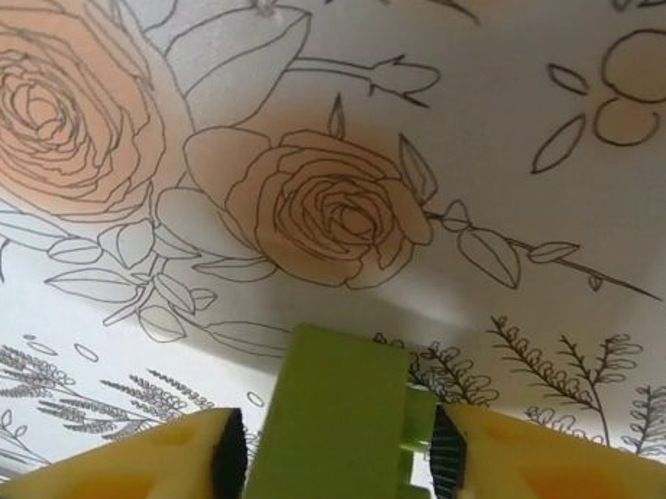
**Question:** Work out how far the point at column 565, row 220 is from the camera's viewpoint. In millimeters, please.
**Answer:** 71 millimeters

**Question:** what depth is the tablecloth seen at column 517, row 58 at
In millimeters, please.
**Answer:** 59 millimeters

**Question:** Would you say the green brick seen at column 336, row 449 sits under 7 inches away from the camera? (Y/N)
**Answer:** Y

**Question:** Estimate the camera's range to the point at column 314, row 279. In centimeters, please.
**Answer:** 8.6 centimeters

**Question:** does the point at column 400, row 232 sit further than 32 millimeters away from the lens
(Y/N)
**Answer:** Y

